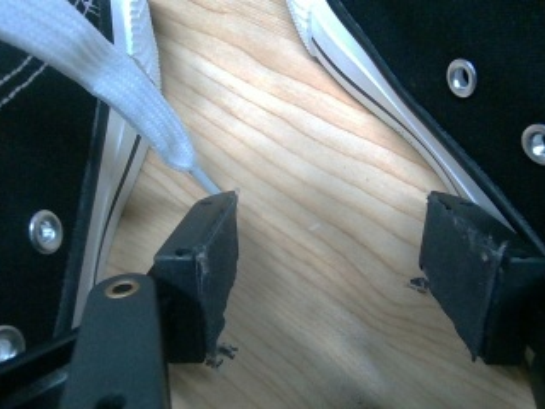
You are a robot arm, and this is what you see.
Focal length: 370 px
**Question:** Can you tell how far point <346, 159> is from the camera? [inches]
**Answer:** 5.0 inches.

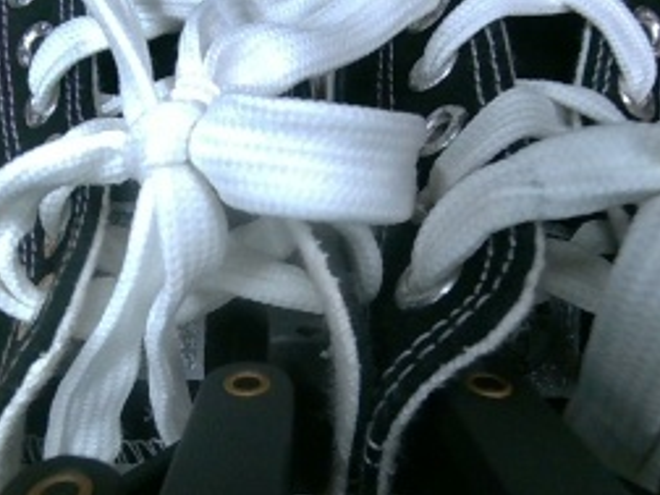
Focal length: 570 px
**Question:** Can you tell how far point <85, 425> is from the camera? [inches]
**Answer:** 3.4 inches.

